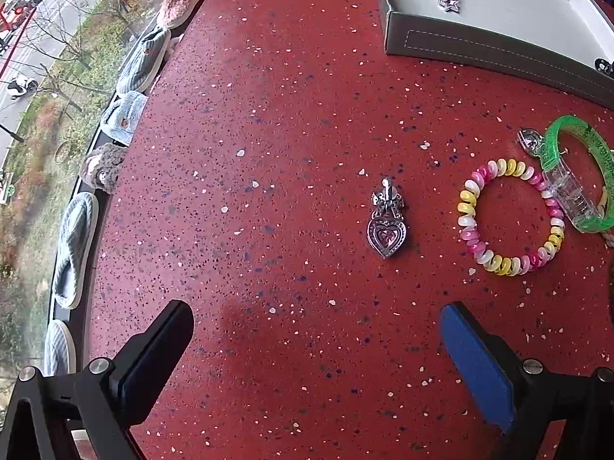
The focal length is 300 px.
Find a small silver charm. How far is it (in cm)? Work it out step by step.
Location: (386, 230)
Edge pixels: (386, 178), (386, 257)
Apparent size = 257 - 178 = 79 px
Real size ≈ 3.6 cm
Depth = focal length · real size / apparent size = 300 · 3.6 / 79 = 13.7 cm
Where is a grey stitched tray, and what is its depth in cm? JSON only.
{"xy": [528, 23], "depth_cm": 17.9}
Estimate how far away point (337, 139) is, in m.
0.153
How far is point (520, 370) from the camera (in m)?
0.062
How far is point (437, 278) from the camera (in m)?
0.131
